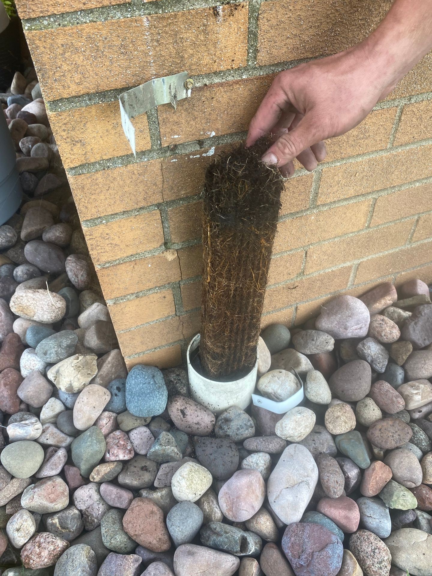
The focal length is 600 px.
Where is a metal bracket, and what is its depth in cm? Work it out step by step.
Pixel: (151, 99)
Edges: (121, 120), (187, 74)
Span in the image = √((187 − 121)² + (120 − 74)²) = 80 px
True span ≈ 9.7 cm
Depth = focal length × true span / span in the image = 600 × 9.7 / 80 = 72.8 cm
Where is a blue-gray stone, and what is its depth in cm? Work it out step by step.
Pixel: (88, 450)
Edges: (81, 475), (95, 426)
Span in the image = √((95 − 81)² + (475 − 426)²) = 51 px
True span ≈ 7.9 cm
Depth = focal length × true span / span in the image = 600 × 7.9 / 51 = 92.9 cm
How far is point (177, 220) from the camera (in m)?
0.865
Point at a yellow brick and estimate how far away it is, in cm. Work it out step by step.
Pixel: (138, 49)
Edges: (36, 65), (247, 32)
Span in the image = √((247 − 36)² + (65 − 32)²) = 214 px
True span ≈ 25.1 cm
Depth = focal length × true span / span in the image = 600 × 25.1 / 214 = 70.4 cm
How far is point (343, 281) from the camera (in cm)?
113.8
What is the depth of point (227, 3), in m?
0.714
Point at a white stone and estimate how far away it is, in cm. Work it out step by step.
Pixel: (292, 483)
Edges: (284, 523), (300, 445)
Span in the image = √((300 − 284)² + (523 − 445)²) = 80 px
True span ≈ 11.9 cm
Depth = focal length × true span / span in the image = 600 × 11.9 / 80 = 89.2 cm
